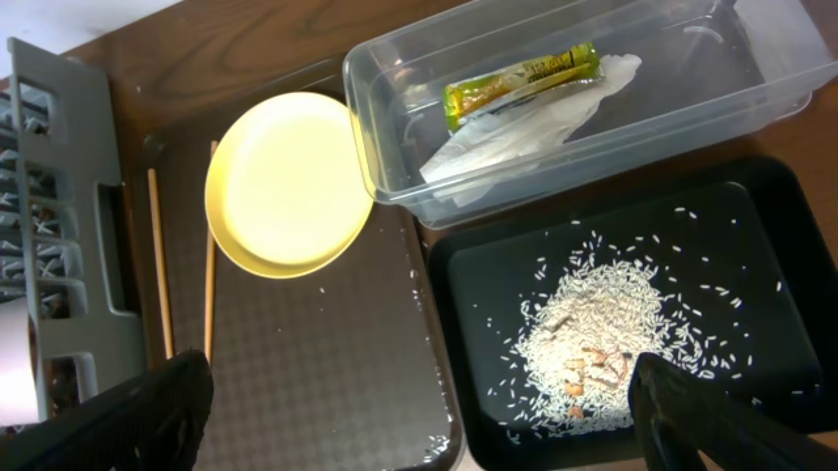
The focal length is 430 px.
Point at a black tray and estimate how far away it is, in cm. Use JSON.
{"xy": [766, 249], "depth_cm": 32.1}
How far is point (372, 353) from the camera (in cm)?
38.3
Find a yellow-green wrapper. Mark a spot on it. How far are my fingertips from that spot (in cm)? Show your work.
Where the fingertips would meet: at (414, 389), depth: about 9.5 cm
Yellow-green wrapper: at (547, 71), depth: about 35.8 cm
Ahead = object depth - fingertip depth = 35.8 - 9.5 = 26.3 cm
Right of the fingertips: about 11.2 cm
Down from the fingertips: about -17.2 cm
Straight-line distance = sqrt(ahead^2 + right^2 + down^2) = sqrt(26.3^2 + 11.2^2 + (-17.2)^2) = 33.4 cm
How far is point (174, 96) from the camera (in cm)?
49.1
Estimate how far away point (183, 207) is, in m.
0.460
